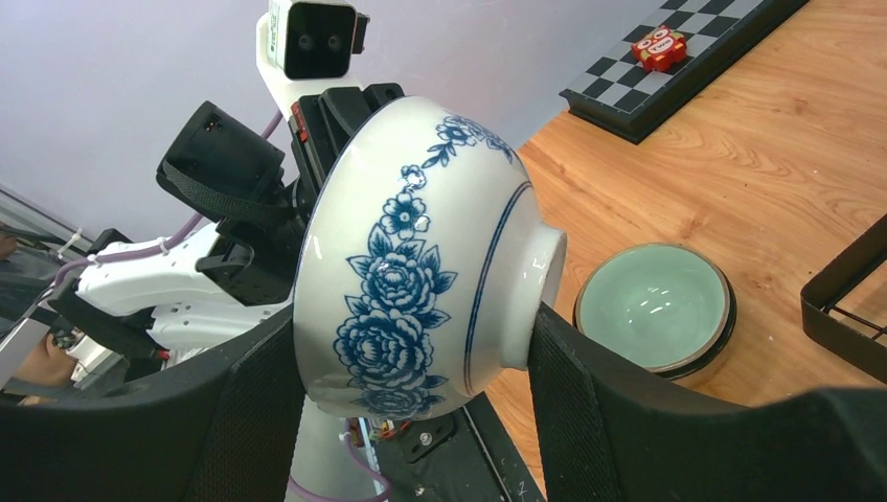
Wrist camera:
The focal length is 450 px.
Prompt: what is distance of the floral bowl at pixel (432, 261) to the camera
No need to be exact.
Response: 111 millimetres

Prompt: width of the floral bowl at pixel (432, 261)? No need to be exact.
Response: 66 millimetres

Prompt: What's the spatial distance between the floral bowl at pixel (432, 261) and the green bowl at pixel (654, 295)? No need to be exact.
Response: 360 millimetres

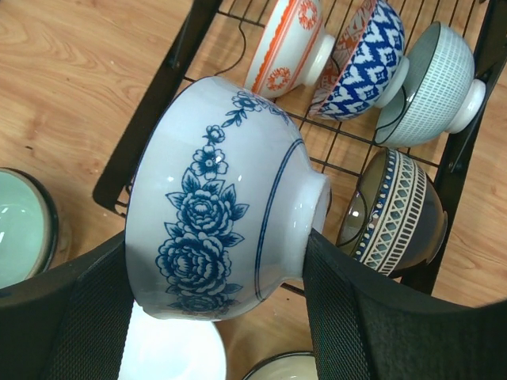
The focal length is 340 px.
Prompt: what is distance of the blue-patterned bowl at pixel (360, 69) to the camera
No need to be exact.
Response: 263 millimetres

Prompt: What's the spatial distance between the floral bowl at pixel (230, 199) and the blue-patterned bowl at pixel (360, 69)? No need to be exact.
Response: 204 millimetres

